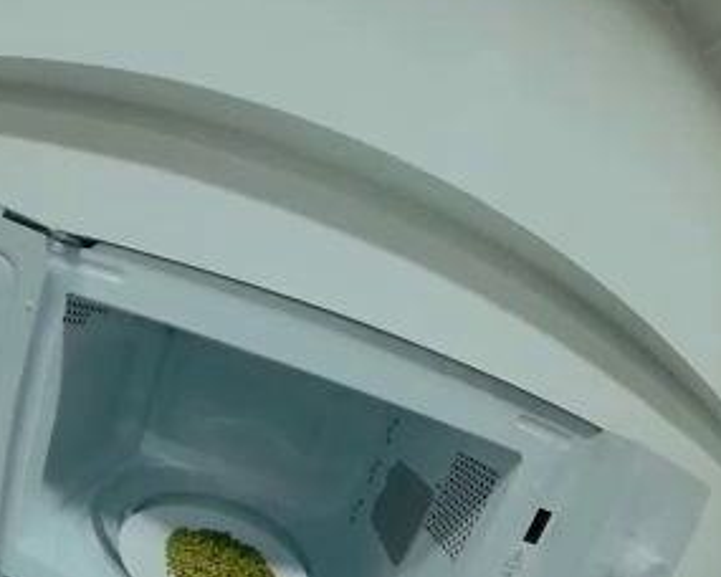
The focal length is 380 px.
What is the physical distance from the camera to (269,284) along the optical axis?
0.19 meters

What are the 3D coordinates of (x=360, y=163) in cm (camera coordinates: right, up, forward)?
(0.2, 6.6, 21.4)

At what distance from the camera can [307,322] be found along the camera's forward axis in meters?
0.20

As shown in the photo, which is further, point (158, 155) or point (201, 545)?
point (201, 545)

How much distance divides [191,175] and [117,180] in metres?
0.04

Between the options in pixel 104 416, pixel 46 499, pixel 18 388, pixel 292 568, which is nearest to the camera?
pixel 18 388

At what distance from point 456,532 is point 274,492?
0.27 metres

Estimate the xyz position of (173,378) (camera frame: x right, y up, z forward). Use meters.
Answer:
(-0.221, -0.101, 0.413)

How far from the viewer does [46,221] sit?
174 millimetres

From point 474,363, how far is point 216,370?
32.0 cm

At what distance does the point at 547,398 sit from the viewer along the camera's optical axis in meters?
0.22

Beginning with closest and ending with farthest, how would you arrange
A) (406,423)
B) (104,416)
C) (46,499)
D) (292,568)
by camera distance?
(46,499) < (292,568) < (104,416) < (406,423)

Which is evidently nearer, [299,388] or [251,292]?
[251,292]

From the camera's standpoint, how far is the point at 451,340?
0.21 m

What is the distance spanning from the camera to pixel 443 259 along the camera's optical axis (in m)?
0.21

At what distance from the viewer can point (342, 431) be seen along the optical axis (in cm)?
44.6

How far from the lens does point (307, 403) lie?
0.44 metres

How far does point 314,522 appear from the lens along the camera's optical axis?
1.297 feet

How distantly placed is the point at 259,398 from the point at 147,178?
0.31m

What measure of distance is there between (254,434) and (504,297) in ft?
1.10

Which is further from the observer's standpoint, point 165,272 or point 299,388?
point 299,388

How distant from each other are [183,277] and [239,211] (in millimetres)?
45

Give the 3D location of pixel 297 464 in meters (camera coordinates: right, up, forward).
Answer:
(-0.069, -0.212, 0.431)
